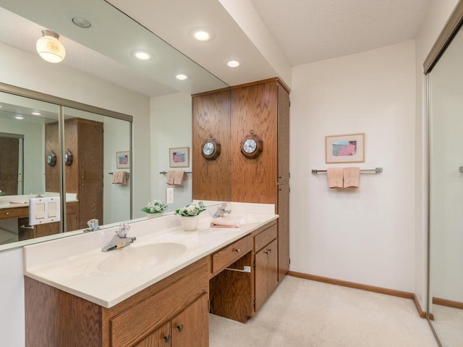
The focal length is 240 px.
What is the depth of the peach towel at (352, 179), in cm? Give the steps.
Opposite edges: (351, 167), (351, 188)
Physical span: about 22.1 cm
Span in the image = 188 - 167 = 21 px
Distance from the camera = focal length * physical span / span in the image = 240 * 22.1 / 21 = 252.6 cm
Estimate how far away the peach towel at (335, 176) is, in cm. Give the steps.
Opposite edges: (334, 167), (334, 188)
Physical span: about 22.5 cm
Span in the image = 188 - 167 = 21 px
Distance from the camera = focal length * physical span / span in the image = 240 * 22.5 / 21 = 257.1 cm
